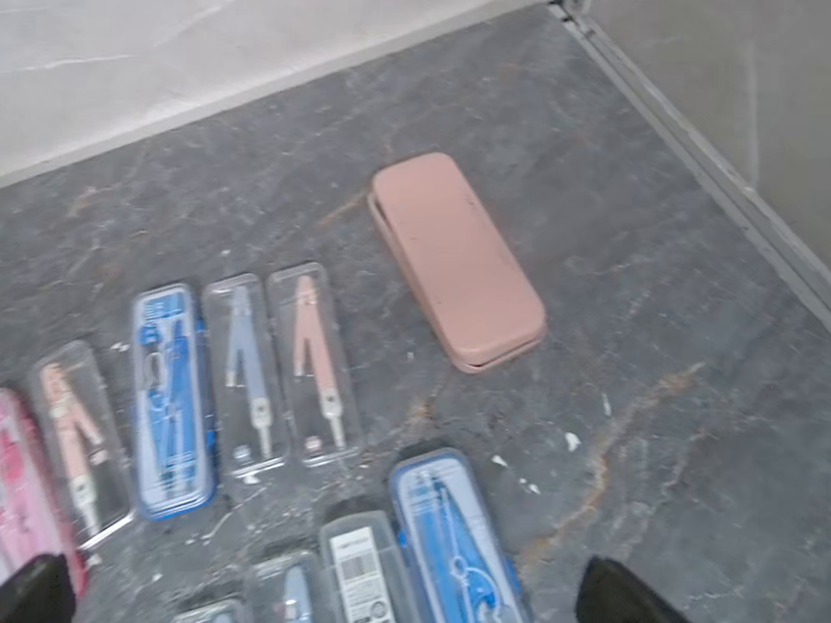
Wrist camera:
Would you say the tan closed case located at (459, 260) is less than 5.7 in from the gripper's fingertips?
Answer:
no
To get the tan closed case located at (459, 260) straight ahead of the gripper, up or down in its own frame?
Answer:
down
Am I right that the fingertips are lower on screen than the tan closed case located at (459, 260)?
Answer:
yes
